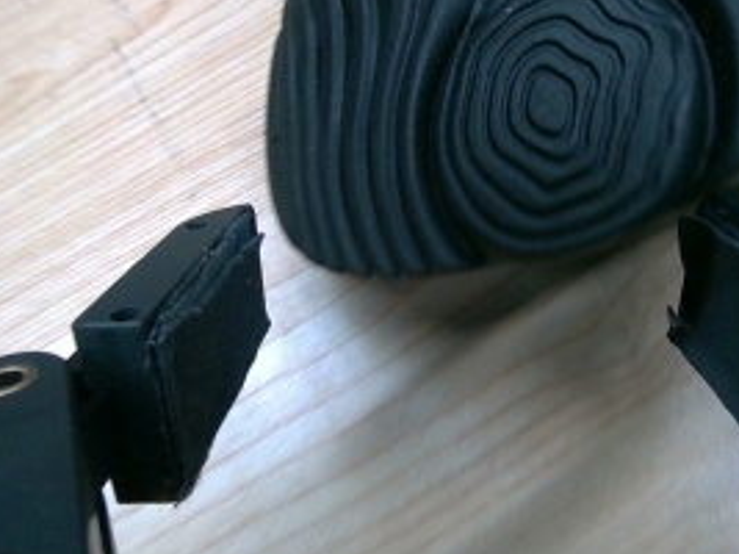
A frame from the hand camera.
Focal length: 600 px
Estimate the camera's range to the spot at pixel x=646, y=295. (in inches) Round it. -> 5 in
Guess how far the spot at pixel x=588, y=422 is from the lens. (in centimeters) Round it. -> 11 cm
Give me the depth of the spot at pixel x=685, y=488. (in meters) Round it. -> 0.11 m
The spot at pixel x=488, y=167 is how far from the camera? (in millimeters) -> 86 mm
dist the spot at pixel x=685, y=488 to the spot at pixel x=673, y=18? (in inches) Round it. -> 3 in
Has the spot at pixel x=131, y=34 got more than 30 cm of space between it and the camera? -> no
